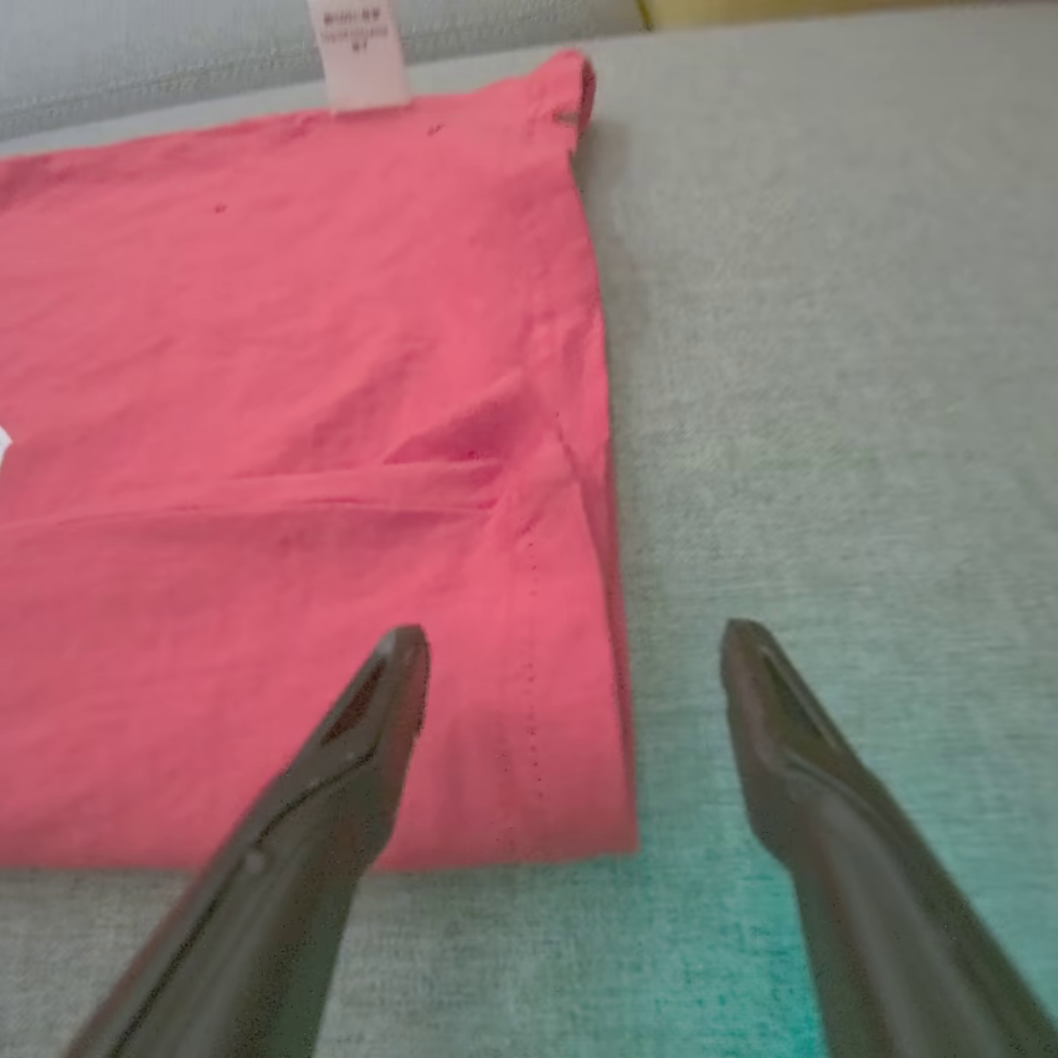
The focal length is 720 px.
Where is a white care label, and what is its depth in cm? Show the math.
Location: (362, 90)
Endpoints: (323, 59), (400, 43)
Span in pixels = sqrt((400 - 323)^2 + (59 - 43)^2) = 79 px
Actual span: about 2.5 cm
Distance from the camera = focal length * actual span / span in pixels = 720 * 2.5 / 79 = 22.8 cm
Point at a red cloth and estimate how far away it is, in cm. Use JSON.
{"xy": [159, 391], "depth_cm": 16.9}
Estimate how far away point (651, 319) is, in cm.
17.6
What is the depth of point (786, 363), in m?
0.164
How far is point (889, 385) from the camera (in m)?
0.159
